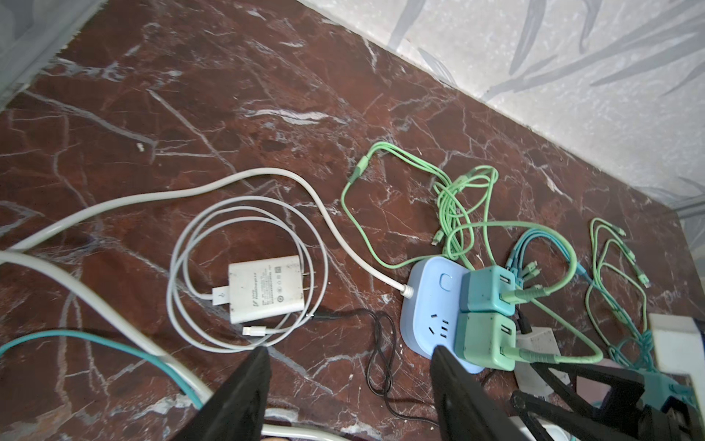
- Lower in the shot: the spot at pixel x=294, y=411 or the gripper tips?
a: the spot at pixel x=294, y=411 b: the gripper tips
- a
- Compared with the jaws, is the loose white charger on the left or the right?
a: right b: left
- b
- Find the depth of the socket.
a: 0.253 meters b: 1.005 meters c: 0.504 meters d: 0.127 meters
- a
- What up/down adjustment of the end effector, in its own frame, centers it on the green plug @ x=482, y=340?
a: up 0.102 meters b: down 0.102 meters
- b
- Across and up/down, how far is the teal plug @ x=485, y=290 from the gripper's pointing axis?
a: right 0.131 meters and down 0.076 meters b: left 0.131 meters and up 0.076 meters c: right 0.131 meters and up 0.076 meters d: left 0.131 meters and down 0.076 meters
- a
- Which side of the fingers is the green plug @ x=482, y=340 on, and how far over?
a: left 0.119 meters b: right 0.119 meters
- b
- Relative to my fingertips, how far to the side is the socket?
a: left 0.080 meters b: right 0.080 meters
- b
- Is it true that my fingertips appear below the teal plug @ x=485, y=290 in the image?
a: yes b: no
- a
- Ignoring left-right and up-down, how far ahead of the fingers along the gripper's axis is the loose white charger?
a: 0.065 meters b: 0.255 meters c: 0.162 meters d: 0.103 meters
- d
